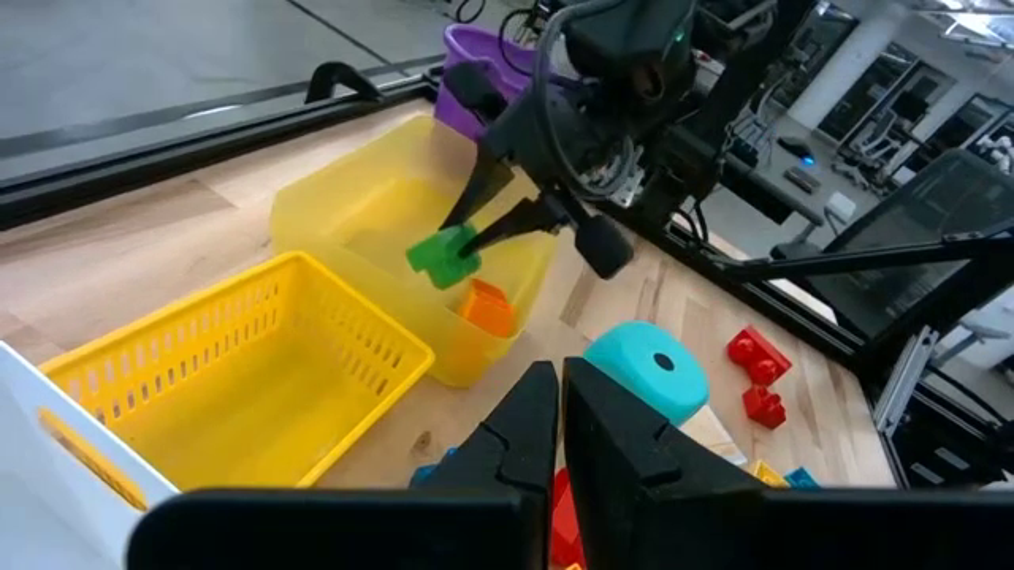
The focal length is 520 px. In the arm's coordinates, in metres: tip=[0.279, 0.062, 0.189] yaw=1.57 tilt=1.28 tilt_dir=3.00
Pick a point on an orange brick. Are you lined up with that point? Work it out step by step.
Orange brick: pixel (487, 309)
Where the gripper would land if lowered straight down: below the picture
Gap right in the picture ≈ 0.038 m
Gap up in the picture ≈ 0.198 m
Picture right, in the arm's axes = (cos(yaw), sin(yaw)) = (cos(1.57), sin(1.57)) = (0.001, 1.000)
Picture up, in the arm's axes = (-sin(yaw), cos(yaw)) = (-1.000, 0.001)
Move = gap right · picture right + gap up · picture up = 0.038 · (0.001, 1.000) + 0.198 · (-1.000, 0.001) = (-0.198, 0.038) m
Goal = tip + move = (0.279, 0.062) + (-0.198, 0.038) = (0.081, 0.100) m
Length of the move = √((-0.198)² + 0.038²) = 0.202 m
Lined up (within 0.02 m)? 0.202 ≥ 0.02, so no
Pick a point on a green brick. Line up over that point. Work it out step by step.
Green brick: pixel (447, 255)
Where the gripper would land if lowered straight down: below the picture
Gap right in the picture ≈ 0.003 m
Gap up in the picture ≈ 0.239 m
Picture right, in the arm's axes = (cos(yaw), sin(yaw)) = (cos(1.57), sin(1.57)) = (0.001, 1.000)
Picture up, in the arm's axes = (-sin(yaw), cos(yaw)) = (-1.000, 0.001)
Move = gap right · picture right + gap up · picture up = 0.003 · (0.001, 1.000) + 0.239 · (-1.000, 0.001) = (-0.239, 0.003) m
Goal = tip + move = (0.279, 0.062) + (-0.239, 0.003) = (0.040, 0.065) m
Length of the move = √((-0.239)² + 0.003²) = 0.239 m
Lined up already (within 0.02 m)? 0.239 ≥ 0.02, so no
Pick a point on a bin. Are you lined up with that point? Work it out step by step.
Bin: pixel (343, 200)
Where the gripper would land if lowered straight down: below the picture
Gap right in the picture ≈ -0.086 m
Gap up in the picture ≈ 0.314 m
Picture right, in the arm's axes = (cos(yaw), sin(yaw)) = (cos(1.57), sin(1.57)) = (0.001, 1.000)
Picture up, in the arm's axes = (-sin(yaw), cos(yaw)) = (-1.000, 0.001)
Move = gap right · picture right + gap up · picture up = -0.086 · (0.001, 1.000) + 0.314 · (-1.000, 0.001) = (-0.314, -0.086) m
Goal = tip + move = (0.279, 0.062) + (-0.314, -0.086) = (-0.035, -0.024) m
Length of the move = √((-0.314)² + (-0.086)²) = 0.326 m
Lined up (within 0.02 m)? 0.326 ≥ 0.02, so no
